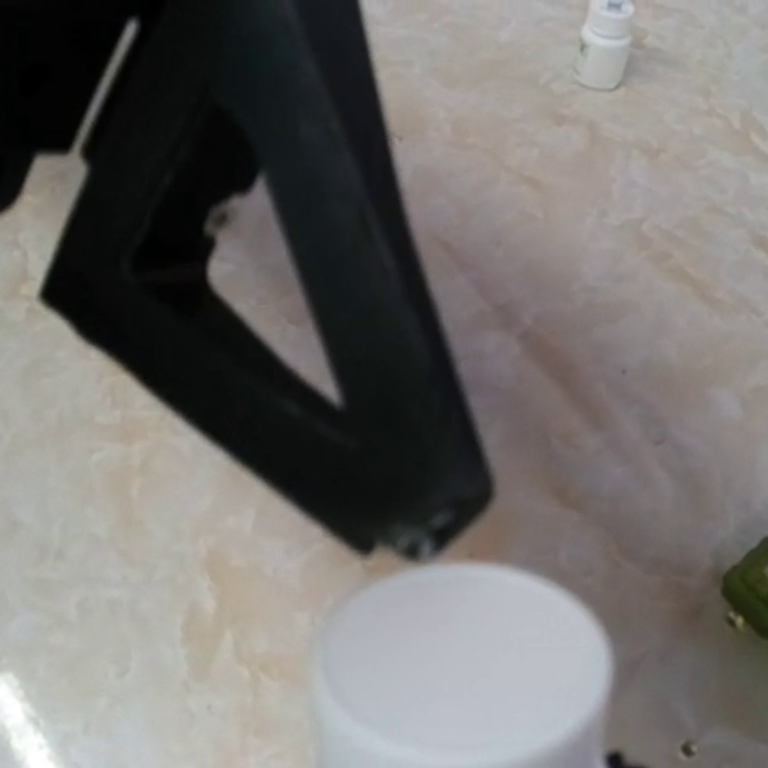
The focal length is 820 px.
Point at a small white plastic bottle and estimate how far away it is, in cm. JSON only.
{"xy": [604, 55], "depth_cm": 44.0}
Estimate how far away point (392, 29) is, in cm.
49.9
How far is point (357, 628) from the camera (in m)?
0.075
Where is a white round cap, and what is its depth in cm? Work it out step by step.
Location: (450, 664)
Endpoints: (314, 666), (612, 666)
Size in pixels = 612 − 314 = 298 px
Actual size ≈ 2.7 cm
Depth = focal length × actual size / size in pixels = 820 × 2.7 / 298 = 7.4 cm
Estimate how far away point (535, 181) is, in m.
0.414
